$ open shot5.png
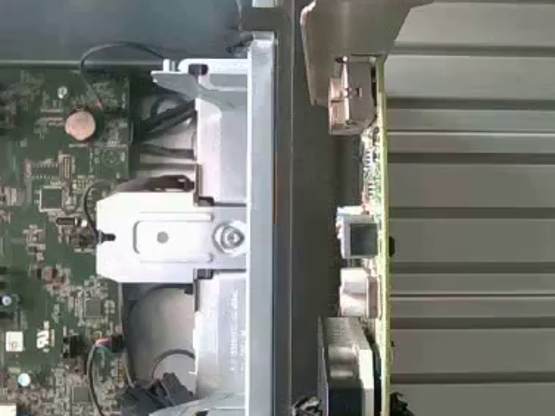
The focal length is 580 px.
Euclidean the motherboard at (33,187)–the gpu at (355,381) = 308 mm
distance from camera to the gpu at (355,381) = 125 mm
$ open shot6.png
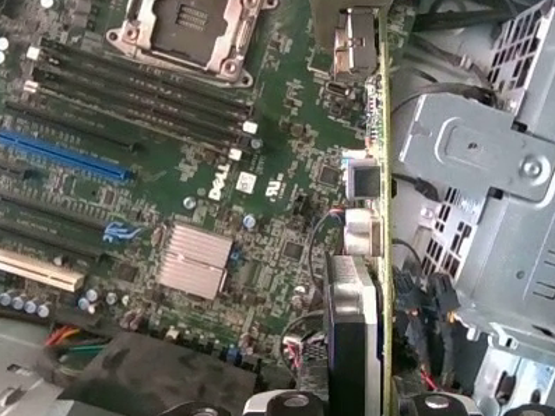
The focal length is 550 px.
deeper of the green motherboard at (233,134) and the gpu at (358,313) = the green motherboard
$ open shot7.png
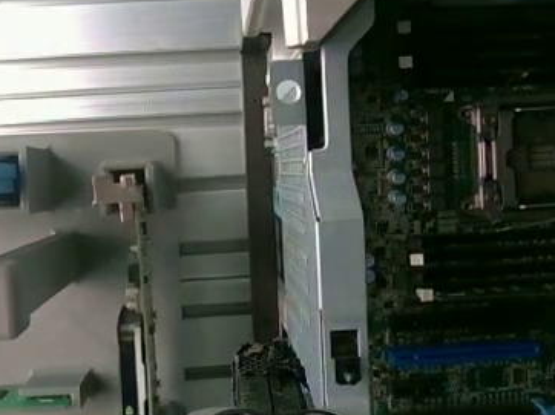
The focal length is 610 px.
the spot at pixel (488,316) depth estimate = 379 mm
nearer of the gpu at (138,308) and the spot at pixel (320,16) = the spot at pixel (320,16)
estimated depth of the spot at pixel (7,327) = 227 mm
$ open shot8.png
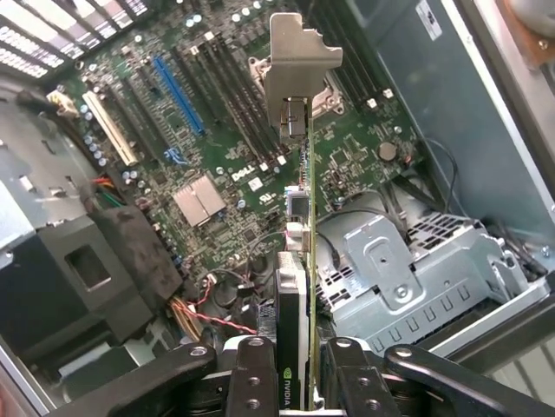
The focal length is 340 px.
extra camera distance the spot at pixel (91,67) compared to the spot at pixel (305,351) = 243 mm
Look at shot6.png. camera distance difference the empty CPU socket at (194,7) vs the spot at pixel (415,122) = 75 mm
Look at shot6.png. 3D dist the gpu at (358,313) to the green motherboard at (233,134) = 269 mm
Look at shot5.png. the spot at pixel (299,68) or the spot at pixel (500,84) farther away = the spot at pixel (500,84)
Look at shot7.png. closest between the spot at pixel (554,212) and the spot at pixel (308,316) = the spot at pixel (308,316)
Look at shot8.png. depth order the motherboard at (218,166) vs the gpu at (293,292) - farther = the motherboard
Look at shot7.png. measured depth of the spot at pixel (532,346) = 377 mm
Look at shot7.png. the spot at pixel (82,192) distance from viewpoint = 365 mm
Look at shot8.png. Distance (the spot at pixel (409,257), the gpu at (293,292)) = 225 mm
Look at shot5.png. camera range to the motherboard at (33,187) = 377 mm
